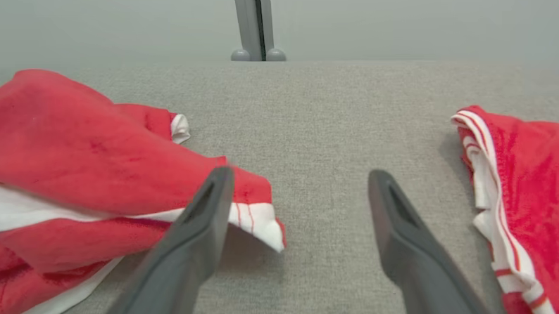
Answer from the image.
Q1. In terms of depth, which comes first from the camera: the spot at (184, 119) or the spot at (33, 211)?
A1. The spot at (33, 211)

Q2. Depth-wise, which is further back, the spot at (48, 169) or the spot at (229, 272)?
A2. The spot at (229, 272)

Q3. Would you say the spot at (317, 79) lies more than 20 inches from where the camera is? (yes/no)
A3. No

